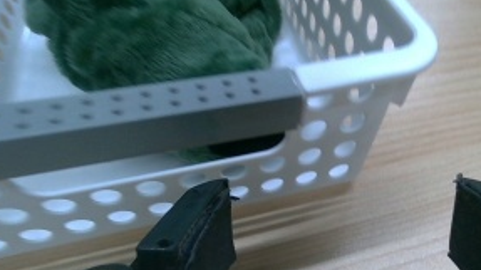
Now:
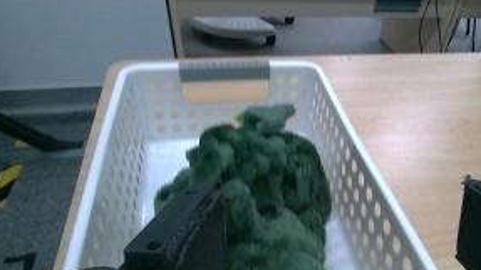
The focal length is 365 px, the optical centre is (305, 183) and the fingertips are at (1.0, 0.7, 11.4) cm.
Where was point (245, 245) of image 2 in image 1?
[123, 9]
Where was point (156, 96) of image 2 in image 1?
out of view
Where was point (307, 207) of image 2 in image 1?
[244, 11]
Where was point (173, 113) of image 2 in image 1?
out of view
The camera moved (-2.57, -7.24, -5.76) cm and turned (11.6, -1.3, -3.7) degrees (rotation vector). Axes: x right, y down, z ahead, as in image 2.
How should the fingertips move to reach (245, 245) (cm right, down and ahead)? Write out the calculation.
Match in image 1: (123, 9)
Lens distortion: small
With the camera's turn undone = (123, 9) rotated by (-11.6, 1.3, 3.7) degrees = (154, 84)
Disparity in y = 84 - 245 = -161 px
Pixels from centre = 84 - 183 = -99 px
Depth = (focal length × move down - pixels from centre × move ahead) / disparity = (365 × (-7.24) - (-99) × (-5.76)) / (-161) = (-2642.6 - 570.24) / (-161) = -3212.84 / (-161) = 20.0 cm
Right of the camera = (x - centre x) × depth / focal length = (245 - 305) × 20.0 / 365 = -3.3 cm
Down from the camera = (y - centre y) × depth / focal length = (245 - 183) × 20.0 / 365 = 3.4 cm
Offset = (right, down, depth) - fingertips = (-3.3, 3.4, 20.0) - (1.0, 0.7, 11.4) = (-4.3, 2.7, 8.6) cm
Is that point where the fingertips would close? no
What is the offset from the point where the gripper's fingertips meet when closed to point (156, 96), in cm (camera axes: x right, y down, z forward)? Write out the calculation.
Match in image 1: out of view, so can't triangulate
Estimated depth ≈ 32.0 cm
Right of the camera = (x - centre x) × depth / focal length = (156 - 305) × 32.0 / 365 = -13.1 cm
Down from the camera = (y - centre y) × depth / focal length = (96 - 183) × 32.0 / 365 = -7.6 cm
Offset = (right, down, depth) - fingertips = (-13.1, -7.6, 32.0) - (1.0, 0.7, 11.4) = (-14.1, -8.3, 20.6) cm
Is that point where the fingertips would close? no
